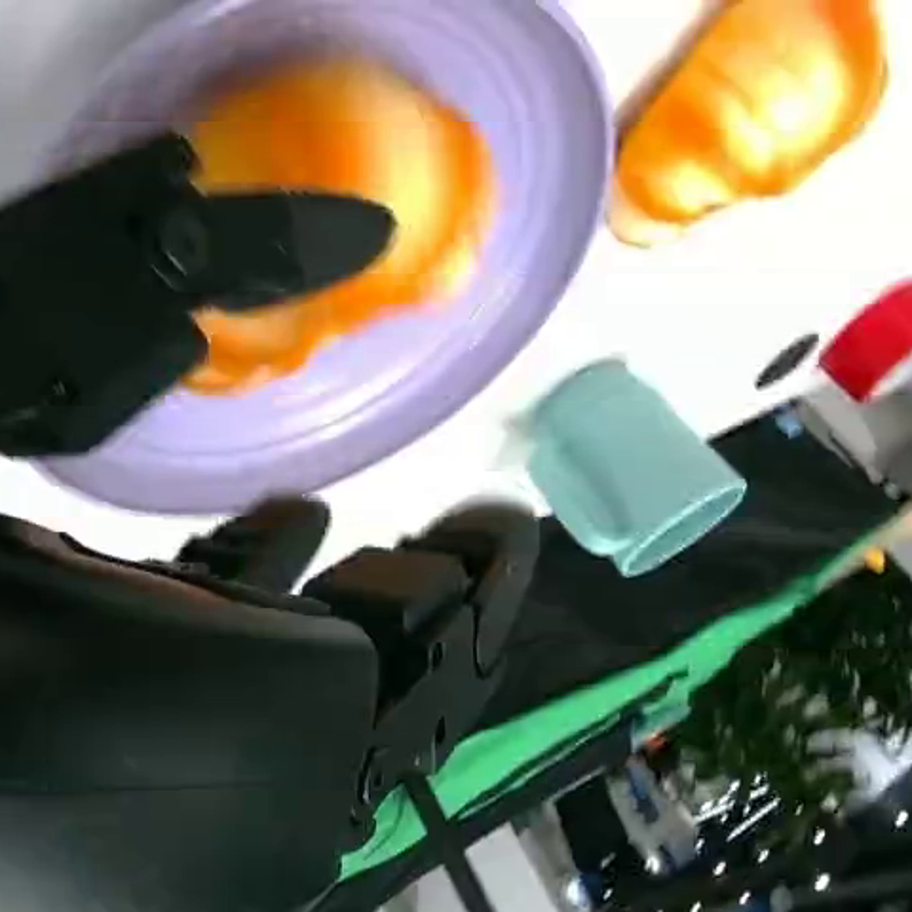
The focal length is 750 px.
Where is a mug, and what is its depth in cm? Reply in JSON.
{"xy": [635, 485], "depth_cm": 35.9}
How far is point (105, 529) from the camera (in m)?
0.29
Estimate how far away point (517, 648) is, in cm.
82.6
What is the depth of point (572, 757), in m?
1.20
